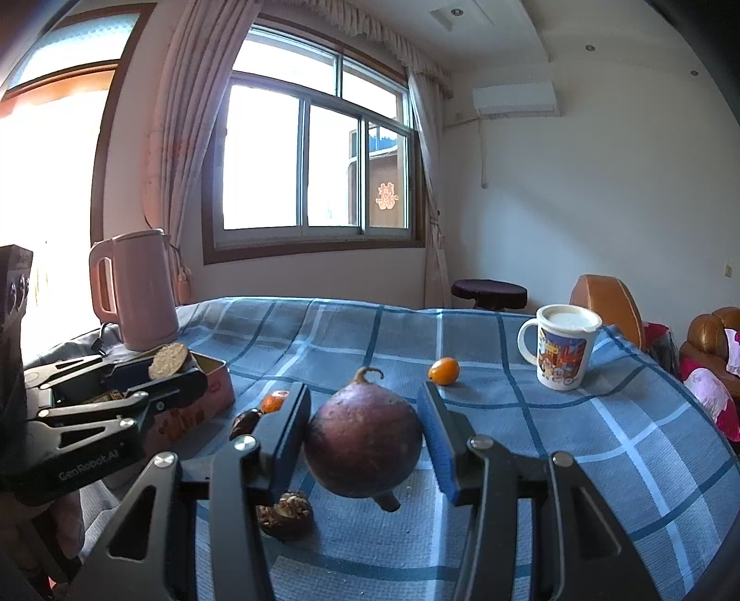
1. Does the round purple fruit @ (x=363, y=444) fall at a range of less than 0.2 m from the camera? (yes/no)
yes
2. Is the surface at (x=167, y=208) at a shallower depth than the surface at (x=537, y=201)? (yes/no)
yes
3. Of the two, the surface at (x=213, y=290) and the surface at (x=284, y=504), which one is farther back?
the surface at (x=213, y=290)
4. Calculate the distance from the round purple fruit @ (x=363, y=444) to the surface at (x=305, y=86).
1.94 m
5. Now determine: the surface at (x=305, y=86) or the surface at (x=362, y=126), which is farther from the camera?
the surface at (x=362, y=126)
